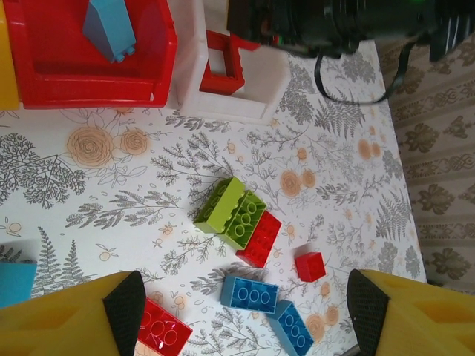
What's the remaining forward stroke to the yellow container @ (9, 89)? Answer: about 148 mm
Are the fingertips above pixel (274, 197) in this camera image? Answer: no
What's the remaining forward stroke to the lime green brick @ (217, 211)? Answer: about 189 mm
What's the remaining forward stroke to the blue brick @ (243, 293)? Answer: about 163 mm
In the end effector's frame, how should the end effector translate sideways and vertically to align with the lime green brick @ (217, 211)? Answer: left by 27 mm, down by 92 mm
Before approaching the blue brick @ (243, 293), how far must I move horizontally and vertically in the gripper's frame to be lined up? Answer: right by 1 mm, down by 182 mm
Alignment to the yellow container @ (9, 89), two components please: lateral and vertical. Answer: left by 172 mm, up by 39 mm
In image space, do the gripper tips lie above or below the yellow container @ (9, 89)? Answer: below
